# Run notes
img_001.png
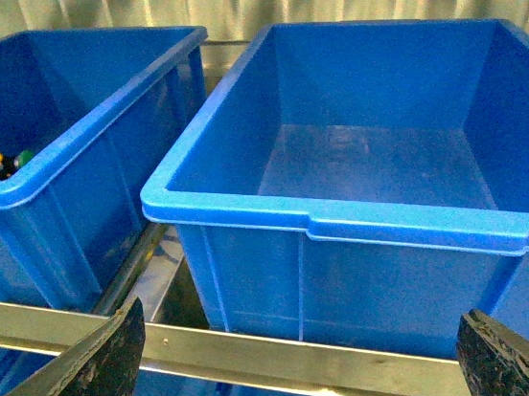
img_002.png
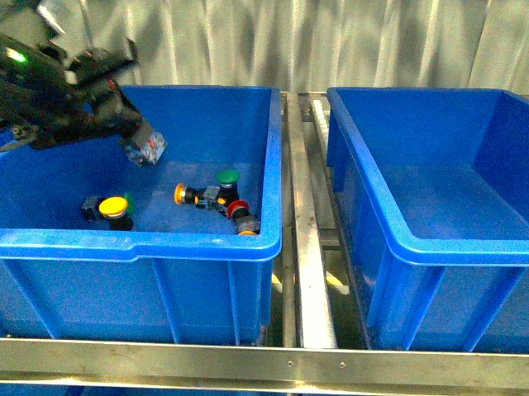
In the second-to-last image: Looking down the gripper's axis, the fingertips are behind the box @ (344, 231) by 0.12m.
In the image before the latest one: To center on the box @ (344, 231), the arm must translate right.
